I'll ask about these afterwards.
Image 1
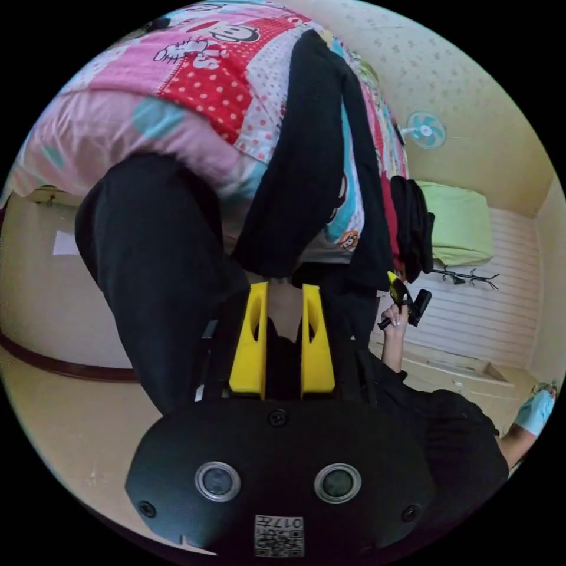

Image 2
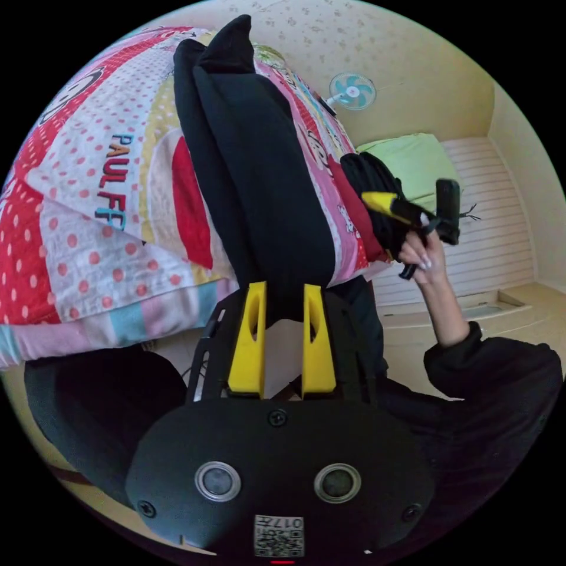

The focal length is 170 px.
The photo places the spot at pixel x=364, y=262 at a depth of 45.0 cm.
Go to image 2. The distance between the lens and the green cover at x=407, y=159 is 117.2 cm.
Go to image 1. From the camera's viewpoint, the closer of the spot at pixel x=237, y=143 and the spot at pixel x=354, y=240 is the spot at pixel x=237, y=143.
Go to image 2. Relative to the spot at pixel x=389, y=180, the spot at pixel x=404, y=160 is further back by 82.1 cm.
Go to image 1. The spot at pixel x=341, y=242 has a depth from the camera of 37.3 cm.
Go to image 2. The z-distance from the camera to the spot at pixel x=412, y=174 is 120.6 cm.
